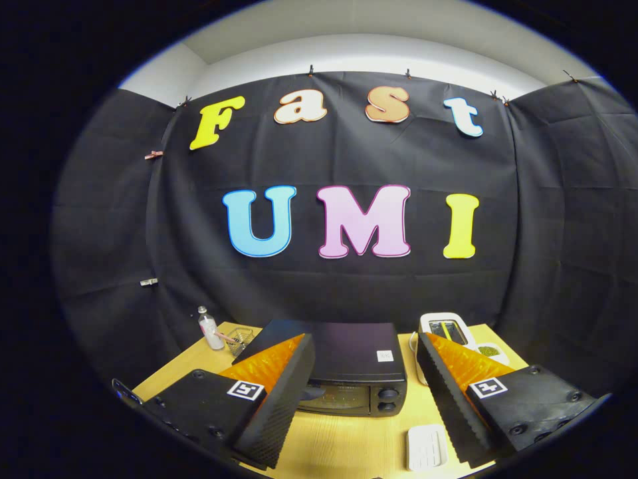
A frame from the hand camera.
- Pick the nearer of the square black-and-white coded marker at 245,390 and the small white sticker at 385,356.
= square black-and-white coded marker
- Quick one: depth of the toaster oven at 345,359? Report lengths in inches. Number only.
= 13.8
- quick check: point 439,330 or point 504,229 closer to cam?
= point 439,330
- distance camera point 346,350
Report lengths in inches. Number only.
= 14.9
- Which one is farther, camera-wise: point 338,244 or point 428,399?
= point 338,244
